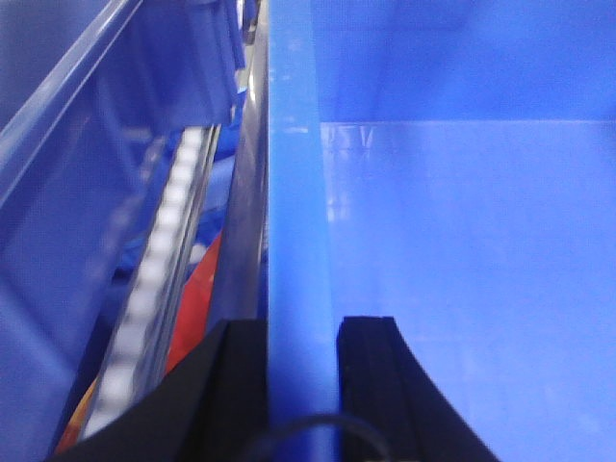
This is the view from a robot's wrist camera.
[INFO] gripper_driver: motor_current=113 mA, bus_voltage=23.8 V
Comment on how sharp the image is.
The image is soft and somewhat blurry.
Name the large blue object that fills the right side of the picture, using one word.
Bin
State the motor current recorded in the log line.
113 mA
Find the depth of the large bright-blue rectangular plastic bin @ (462, 250). Give it in inches.
The large bright-blue rectangular plastic bin @ (462, 250) sits about 11.2 in away.
What's the z-distance of pixel (529, 157) from the camera in inches?
12.7 in.
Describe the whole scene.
A close-up view looks down on blue plastic surfaces, with a large bright-blue bin filling the right side and its rim running vertically near the middle. Dark gripper fingers reach in from the bottom on both sides of the rim. On the left are darker blue surfaces, a grey strip with a row of pale spots, and a patch of red or orange.
